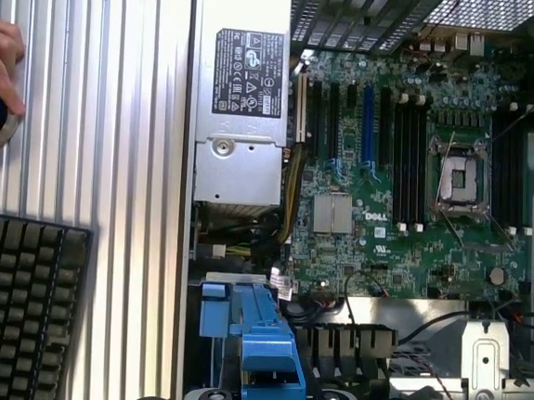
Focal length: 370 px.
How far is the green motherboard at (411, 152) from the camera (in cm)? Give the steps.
Real size ~ 27.8 cm
Opposite edges: (407, 296), (415, 55)
Apparent size = sqrt((415 - 407)**2 + (296 - 55)**2) = 241 px
Depth = focal length * real size / apparent size = 370 * 27.8 / 241 = 42.7 cm
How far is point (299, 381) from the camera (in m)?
0.12
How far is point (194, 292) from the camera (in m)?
0.27
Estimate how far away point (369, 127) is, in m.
0.41
